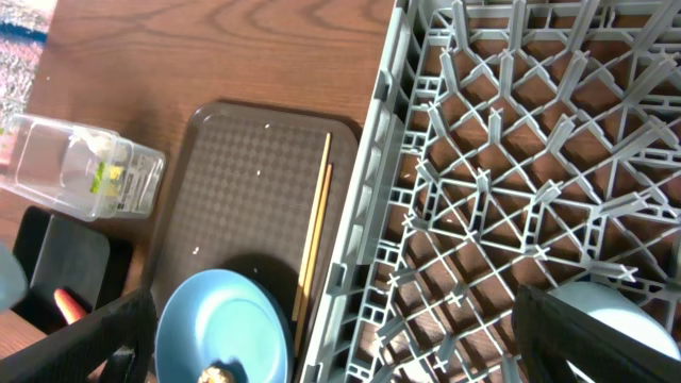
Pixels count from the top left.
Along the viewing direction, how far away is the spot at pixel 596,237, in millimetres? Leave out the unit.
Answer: 312
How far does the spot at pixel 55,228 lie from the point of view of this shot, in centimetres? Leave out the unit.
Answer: 66.9
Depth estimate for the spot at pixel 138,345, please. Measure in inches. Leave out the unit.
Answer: 3.4
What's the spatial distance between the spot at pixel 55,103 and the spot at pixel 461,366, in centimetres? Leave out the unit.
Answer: 92.3
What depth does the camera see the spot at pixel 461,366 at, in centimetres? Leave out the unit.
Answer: 34.8
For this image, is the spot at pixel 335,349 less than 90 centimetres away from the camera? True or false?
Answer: true
